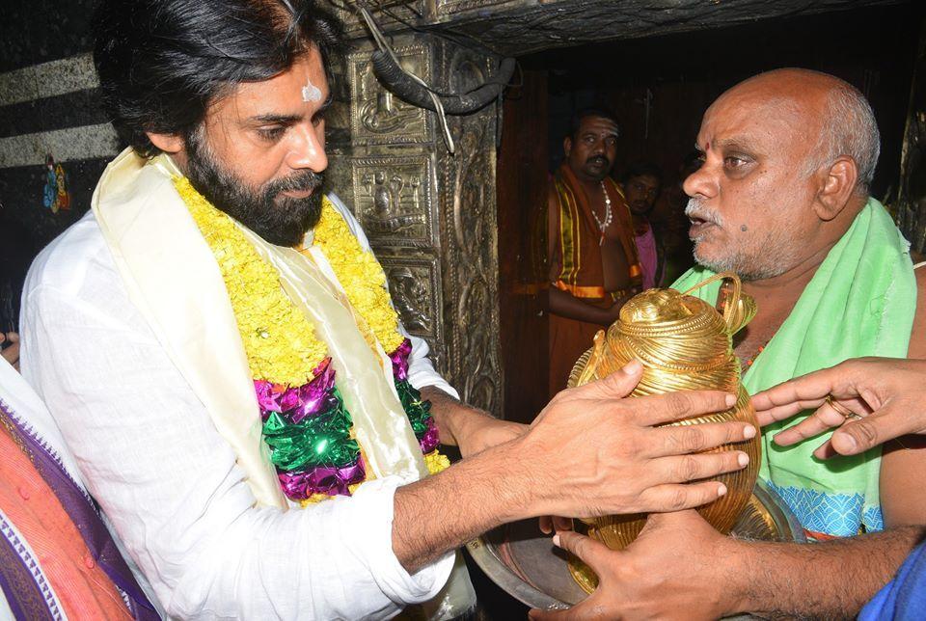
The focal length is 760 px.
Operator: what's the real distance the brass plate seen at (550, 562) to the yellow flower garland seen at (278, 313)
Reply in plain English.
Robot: Going straight from the brass plate seen at (550, 562) to the yellow flower garland seen at (278, 313) covers 36.2cm.
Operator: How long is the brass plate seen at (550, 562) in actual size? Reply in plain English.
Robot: In real life, the brass plate seen at (550, 562) is about 30.5cm long.
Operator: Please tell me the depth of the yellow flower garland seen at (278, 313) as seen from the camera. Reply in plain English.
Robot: The estimated depth of the yellow flower garland seen at (278, 313) from the camera is 76.6cm.
